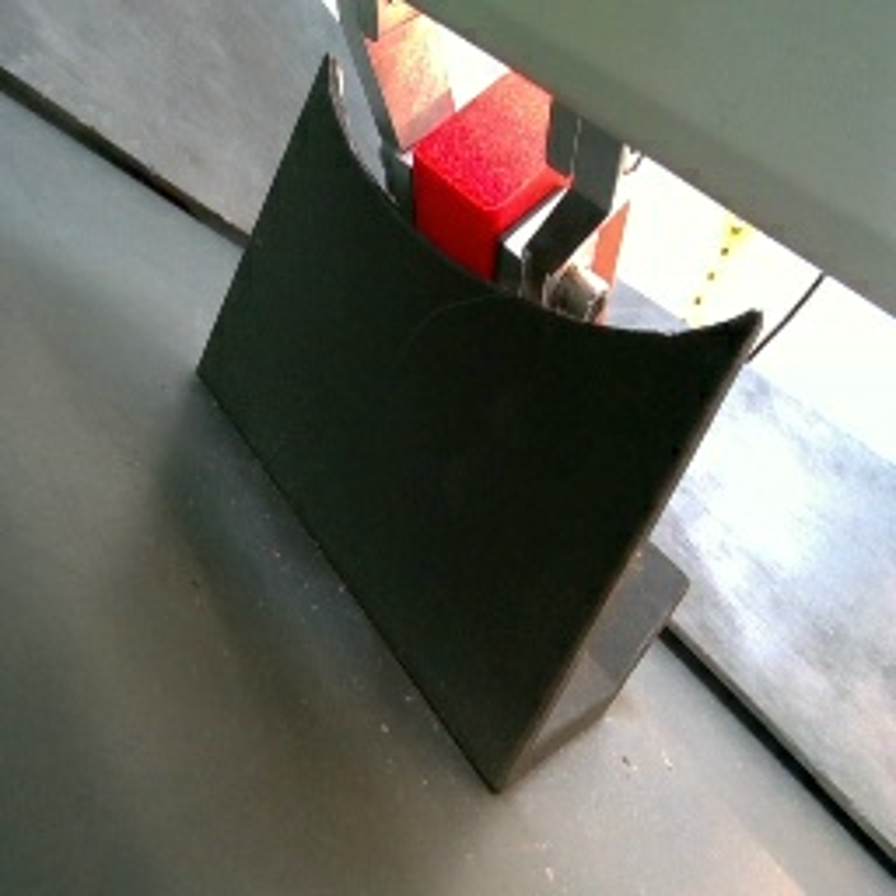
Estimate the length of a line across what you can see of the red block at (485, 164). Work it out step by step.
Physical size ≈ 2.6 cm
Endpoints: (439, 129), (533, 202)
Size in pixels = sqrt((533 - 439)^2 + (202 - 129)^2) = 119 px
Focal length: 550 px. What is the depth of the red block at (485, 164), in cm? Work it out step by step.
Depth = focal length * physical size / size in pixels = 550 * 2.6 / 119 = 12.0 cm
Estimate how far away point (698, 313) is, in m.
0.490
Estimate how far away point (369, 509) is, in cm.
12.0
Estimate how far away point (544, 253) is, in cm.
11.1
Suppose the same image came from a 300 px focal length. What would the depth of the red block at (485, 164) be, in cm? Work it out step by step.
Depth = focal length * physical size / size in pixels = 300 * 2.6 / 119 = 6.6 cm
